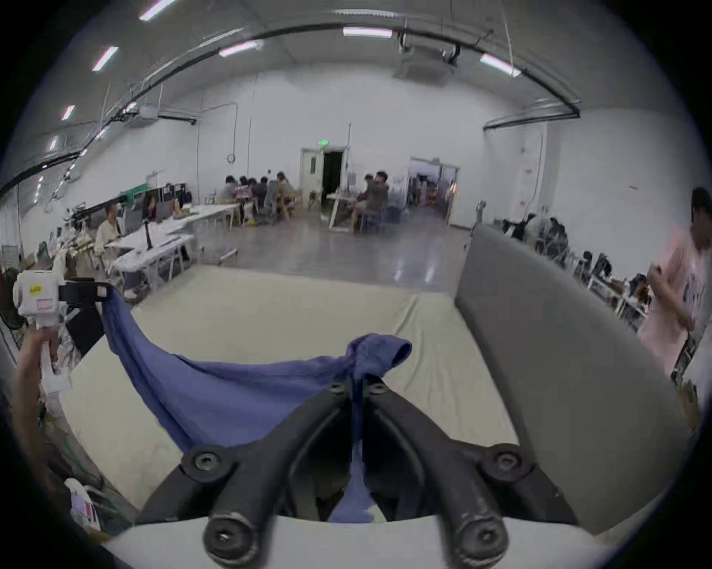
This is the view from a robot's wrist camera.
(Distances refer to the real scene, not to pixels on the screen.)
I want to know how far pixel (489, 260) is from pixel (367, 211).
335 cm
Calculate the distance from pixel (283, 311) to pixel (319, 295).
26 cm
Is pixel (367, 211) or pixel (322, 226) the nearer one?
Pixel (367, 211)
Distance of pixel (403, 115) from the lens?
515 cm
